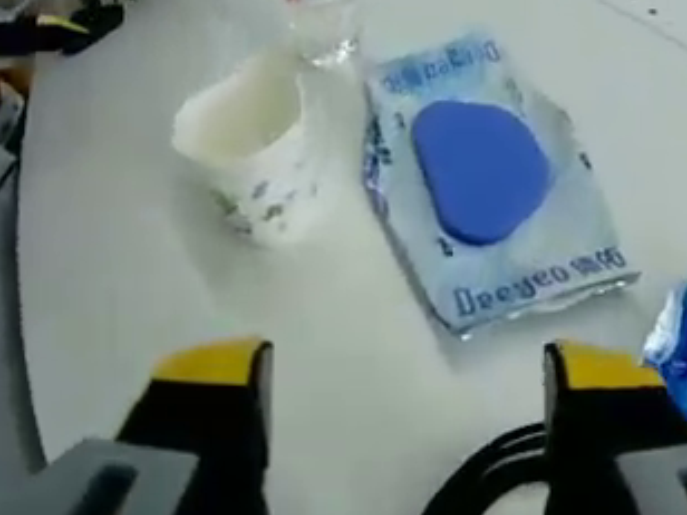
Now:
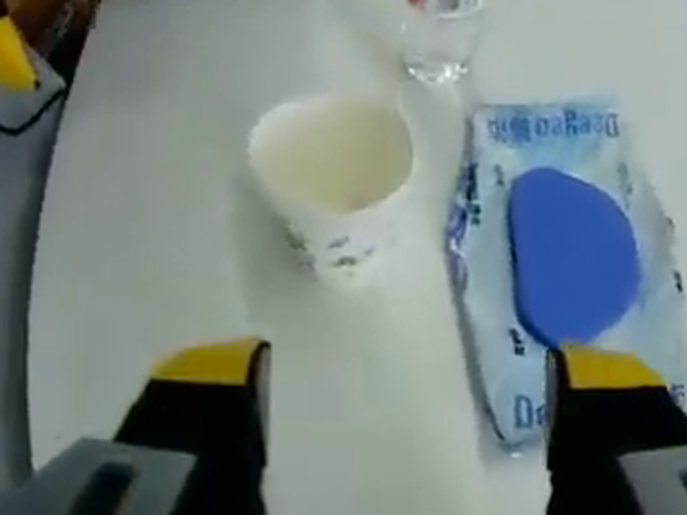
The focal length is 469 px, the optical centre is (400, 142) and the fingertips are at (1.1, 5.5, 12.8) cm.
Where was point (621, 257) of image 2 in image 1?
[526, 156]
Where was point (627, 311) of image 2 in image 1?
[543, 200]
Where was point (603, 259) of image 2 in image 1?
[510, 161]
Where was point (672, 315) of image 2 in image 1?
[586, 190]
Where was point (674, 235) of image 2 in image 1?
[571, 124]
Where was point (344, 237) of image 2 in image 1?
[263, 183]
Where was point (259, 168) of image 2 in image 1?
[183, 145]
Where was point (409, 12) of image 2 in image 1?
[291, 8]
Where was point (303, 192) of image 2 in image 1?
[220, 152]
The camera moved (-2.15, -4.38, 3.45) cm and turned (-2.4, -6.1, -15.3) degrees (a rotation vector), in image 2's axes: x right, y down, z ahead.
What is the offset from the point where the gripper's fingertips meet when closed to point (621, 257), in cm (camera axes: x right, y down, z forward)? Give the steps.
In image 1: (526, 156)
Lens distortion: too large to triangulate
Depth by eye ~ 23.2 cm
Right of the camera ~ 12.1 cm
Down from the camera ~ 6.3 cm
From the fingertips = (right, down, depth) - fingertips = (12.1, 6.3, 23.2) - (1.1, 5.5, 12.8) = (11.0, 0.8, 10.4) cm
Between the fingers? no
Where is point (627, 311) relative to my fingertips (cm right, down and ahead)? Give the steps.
In image 1: (543, 200)
Lens distortion: too large to triangulate
Depth by eye ~ 21.2 cm
Right of the camera ~ 11.8 cm
Down from the camera ~ 8.8 cm
From the fingertips = (right, down, depth) - fingertips = (11.8, 8.8, 21.2) - (1.1, 5.5, 12.8) = (10.7, 3.3, 8.4) cm
Between the fingers? no
